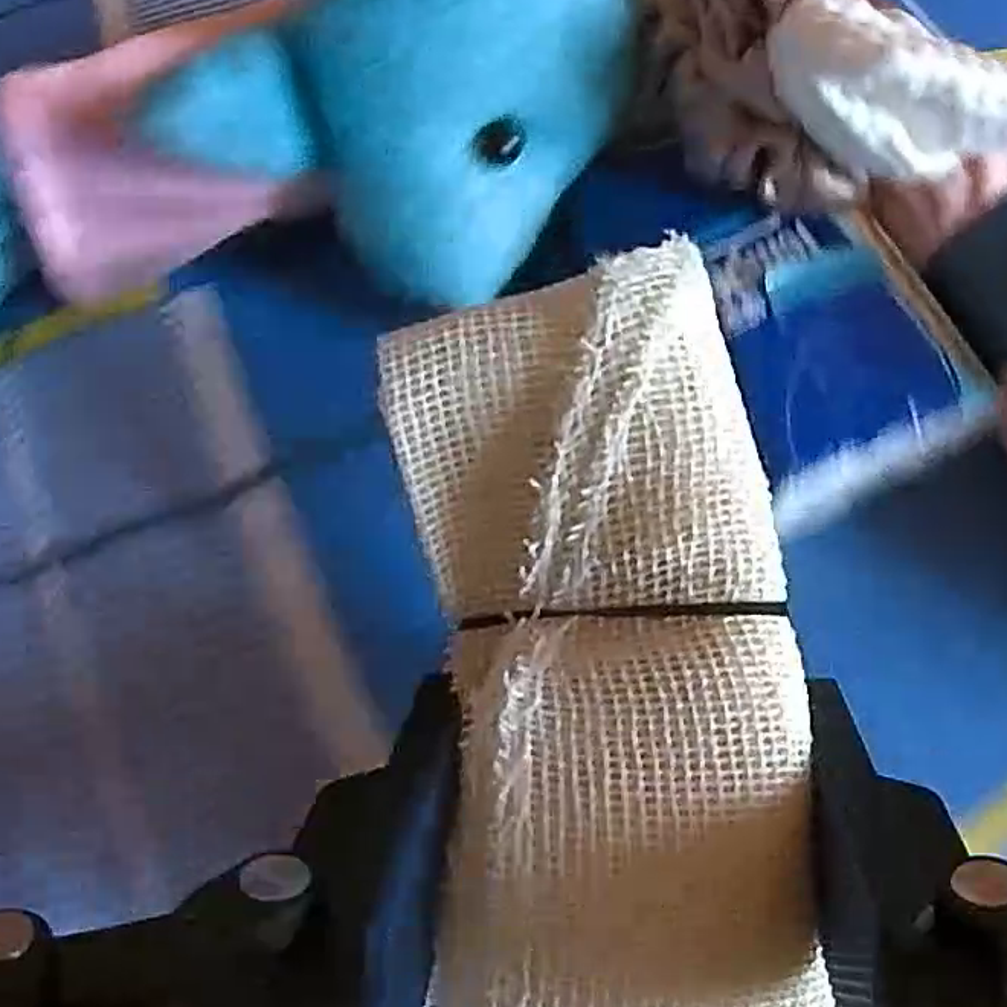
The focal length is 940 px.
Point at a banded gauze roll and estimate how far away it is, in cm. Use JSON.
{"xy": [629, 989], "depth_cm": 8.7}
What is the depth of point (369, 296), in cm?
17.1
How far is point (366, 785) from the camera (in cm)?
9.0
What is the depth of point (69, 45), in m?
0.19
